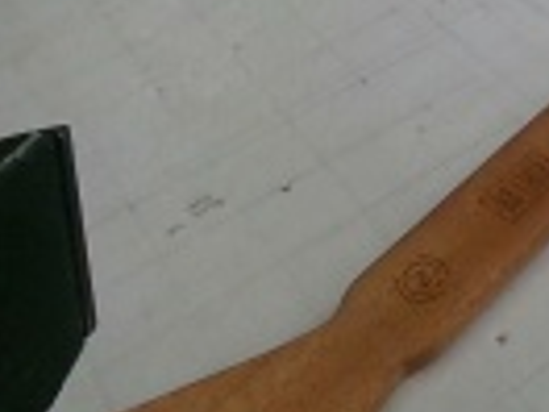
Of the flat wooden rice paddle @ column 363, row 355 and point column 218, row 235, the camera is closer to the flat wooden rice paddle @ column 363, row 355.
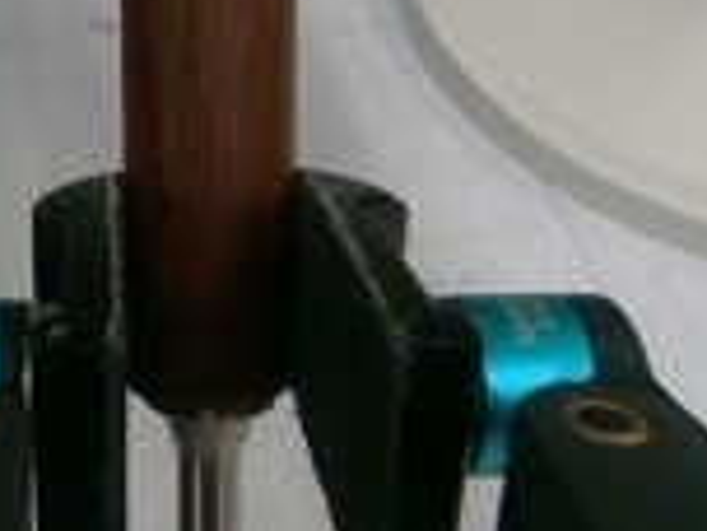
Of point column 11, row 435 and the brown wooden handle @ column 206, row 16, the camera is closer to point column 11, row 435.
